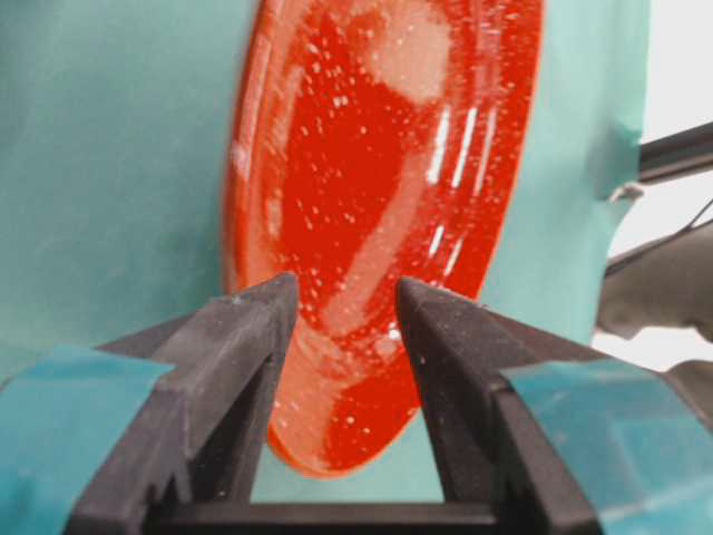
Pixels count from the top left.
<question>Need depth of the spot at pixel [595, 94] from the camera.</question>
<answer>437 millimetres.</answer>
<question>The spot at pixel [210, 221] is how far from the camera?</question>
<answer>319 millimetres.</answer>
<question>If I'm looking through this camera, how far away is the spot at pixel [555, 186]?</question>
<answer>414 millimetres.</answer>
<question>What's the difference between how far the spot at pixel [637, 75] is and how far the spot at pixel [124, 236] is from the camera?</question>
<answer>154 millimetres.</answer>
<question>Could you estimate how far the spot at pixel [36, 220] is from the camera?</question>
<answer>287 millimetres.</answer>
